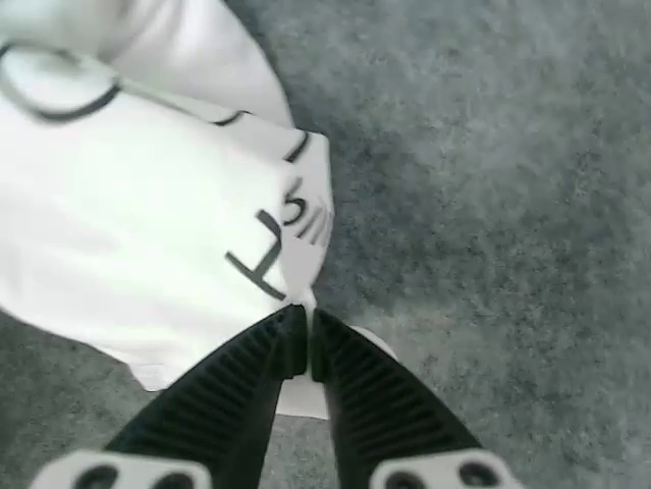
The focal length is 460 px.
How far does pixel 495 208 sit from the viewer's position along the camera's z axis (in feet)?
0.686

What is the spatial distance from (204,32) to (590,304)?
0.212m

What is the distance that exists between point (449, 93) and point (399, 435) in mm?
154

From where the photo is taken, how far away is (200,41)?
0.553 feet

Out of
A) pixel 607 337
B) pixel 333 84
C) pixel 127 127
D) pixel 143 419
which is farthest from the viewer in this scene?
pixel 607 337

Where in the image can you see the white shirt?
[133, 224]

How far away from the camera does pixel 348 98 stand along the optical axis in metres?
0.193

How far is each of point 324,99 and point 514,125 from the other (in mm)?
84

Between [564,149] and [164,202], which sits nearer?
[164,202]

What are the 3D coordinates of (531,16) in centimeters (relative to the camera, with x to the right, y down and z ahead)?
(8.5, -9.4, 18.9)

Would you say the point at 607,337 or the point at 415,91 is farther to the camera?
the point at 607,337

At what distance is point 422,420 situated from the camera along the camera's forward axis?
0.088m

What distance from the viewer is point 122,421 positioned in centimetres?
22.8

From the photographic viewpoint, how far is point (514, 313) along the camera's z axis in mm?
224

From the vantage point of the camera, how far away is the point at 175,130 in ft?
0.449

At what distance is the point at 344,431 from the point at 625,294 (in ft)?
0.650

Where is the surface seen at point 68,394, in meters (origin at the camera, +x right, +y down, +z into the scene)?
(-0.122, 0.072, 0.223)

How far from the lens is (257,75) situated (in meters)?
0.178
